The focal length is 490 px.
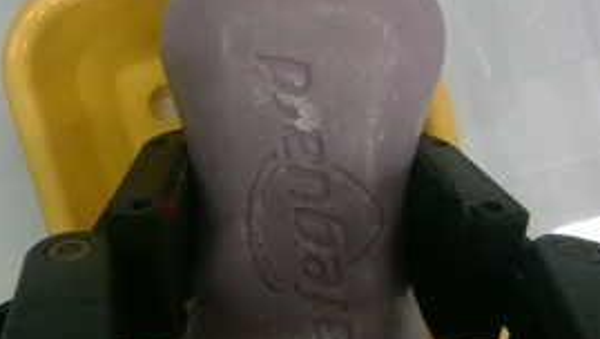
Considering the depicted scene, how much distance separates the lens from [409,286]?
83mm

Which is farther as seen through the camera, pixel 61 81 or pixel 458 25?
pixel 458 25

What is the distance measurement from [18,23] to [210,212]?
0.198ft

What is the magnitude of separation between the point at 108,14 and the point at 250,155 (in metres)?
0.06

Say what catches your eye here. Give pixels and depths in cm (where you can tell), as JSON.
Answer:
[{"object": "clear plastic lid", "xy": [592, 63]}, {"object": "yellow soap dish", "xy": [50, 97], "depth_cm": 10.2}]

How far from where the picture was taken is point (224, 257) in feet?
0.24

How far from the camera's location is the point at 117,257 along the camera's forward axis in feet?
0.22

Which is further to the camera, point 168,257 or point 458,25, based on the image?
point 458,25

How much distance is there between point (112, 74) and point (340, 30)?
0.239ft

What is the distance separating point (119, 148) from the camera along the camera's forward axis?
0.12m

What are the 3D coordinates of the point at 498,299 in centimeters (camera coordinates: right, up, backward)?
(2.9, -1.9, -7.5)

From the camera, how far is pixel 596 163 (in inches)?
5.94

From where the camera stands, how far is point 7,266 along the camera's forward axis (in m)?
0.14

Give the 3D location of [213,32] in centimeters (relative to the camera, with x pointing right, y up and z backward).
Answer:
(-1.3, 2.1, -7.3)

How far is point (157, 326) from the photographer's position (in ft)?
0.24

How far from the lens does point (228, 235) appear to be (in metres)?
0.07

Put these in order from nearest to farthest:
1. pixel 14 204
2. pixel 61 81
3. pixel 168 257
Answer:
pixel 168 257, pixel 61 81, pixel 14 204

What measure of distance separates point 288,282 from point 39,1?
7.7 cm
